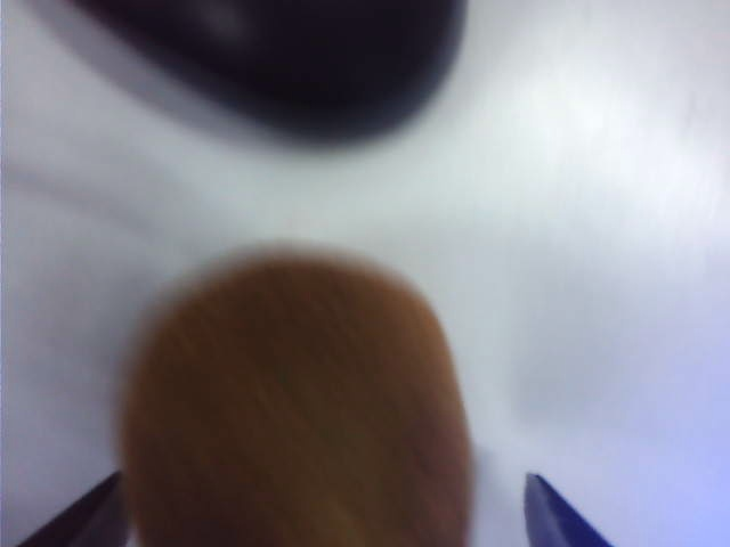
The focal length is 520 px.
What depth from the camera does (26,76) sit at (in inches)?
4.34

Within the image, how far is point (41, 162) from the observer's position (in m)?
0.11

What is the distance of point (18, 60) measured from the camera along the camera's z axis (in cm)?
11.0

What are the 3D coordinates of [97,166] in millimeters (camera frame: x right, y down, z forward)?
(-60, -23, 112)

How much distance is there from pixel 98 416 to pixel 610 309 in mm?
118

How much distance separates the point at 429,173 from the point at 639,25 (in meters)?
0.05

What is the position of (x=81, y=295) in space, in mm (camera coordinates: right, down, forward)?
(-66, 5, 116)

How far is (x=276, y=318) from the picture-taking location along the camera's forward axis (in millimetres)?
113

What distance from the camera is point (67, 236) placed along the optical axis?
0.12 m

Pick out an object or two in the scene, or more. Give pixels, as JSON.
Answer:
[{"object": "kiwi", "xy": [297, 399]}]

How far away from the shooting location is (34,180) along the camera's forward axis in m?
0.11

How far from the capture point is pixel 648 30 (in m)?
0.10

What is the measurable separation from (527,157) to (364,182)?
3.5cm

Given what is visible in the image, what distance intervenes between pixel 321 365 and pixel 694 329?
0.08 m

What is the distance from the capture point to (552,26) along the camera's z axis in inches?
4.15
